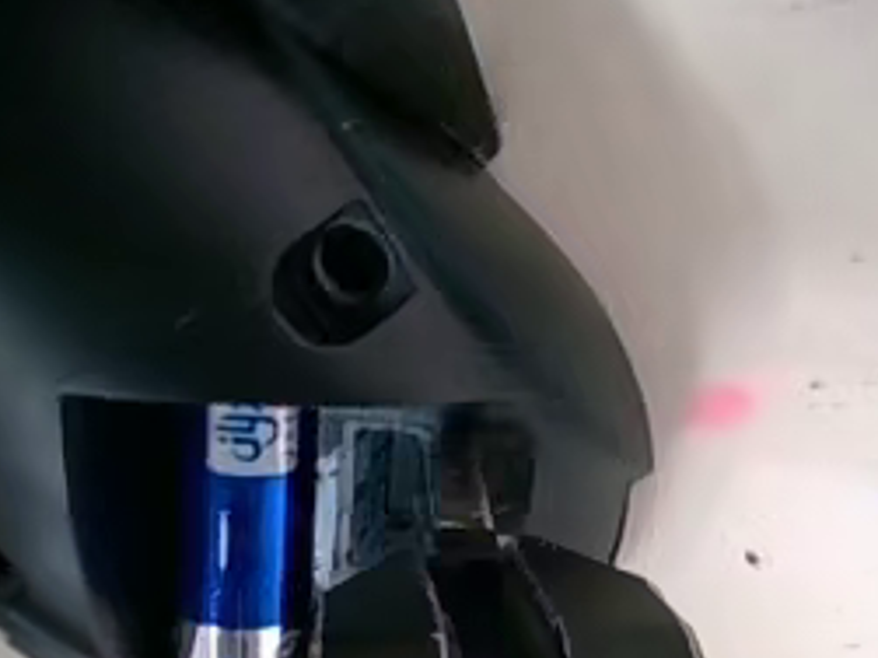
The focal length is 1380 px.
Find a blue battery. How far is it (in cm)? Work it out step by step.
Pixel: (246, 498)
Edges: (191, 551), (306, 557)
Size in the image = sqrt((306 - 191)^2 + (557 - 551)^2) = 115 px
Real size: about 1.0 cm
Distance from the camera = focal length * real size / size in the image = 1380 * 1.0 / 115 = 12.0 cm
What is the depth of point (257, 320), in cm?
10.3
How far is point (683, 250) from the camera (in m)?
0.125
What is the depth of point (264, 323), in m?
0.103
